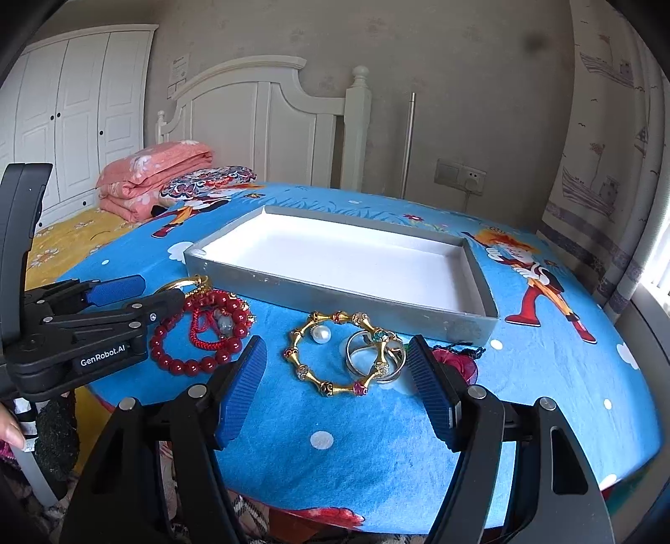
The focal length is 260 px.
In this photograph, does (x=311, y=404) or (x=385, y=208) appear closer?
(x=311, y=404)

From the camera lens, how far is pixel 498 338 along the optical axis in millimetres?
197

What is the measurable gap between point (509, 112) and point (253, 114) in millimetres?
1018

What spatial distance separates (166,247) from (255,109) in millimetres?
949

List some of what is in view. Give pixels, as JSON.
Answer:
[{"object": "gold link bracelet", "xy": [331, 356]}]

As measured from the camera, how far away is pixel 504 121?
1.958 ft

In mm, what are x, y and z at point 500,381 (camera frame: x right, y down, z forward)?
(124, 79, 156)

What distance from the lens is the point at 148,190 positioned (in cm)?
85.8

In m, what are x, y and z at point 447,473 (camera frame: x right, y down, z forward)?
(0.060, 0.108, 0.101)

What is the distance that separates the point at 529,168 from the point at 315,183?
801 mm

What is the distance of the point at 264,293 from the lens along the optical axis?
8.48 inches

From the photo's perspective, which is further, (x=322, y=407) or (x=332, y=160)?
(x=332, y=160)

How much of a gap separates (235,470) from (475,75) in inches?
40.50

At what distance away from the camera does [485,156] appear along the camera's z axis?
68.5 centimetres

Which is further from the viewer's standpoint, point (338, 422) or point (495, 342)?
point (495, 342)

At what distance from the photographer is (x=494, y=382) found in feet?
0.511

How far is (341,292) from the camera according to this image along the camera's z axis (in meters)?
0.191

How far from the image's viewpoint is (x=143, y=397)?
0.121 m
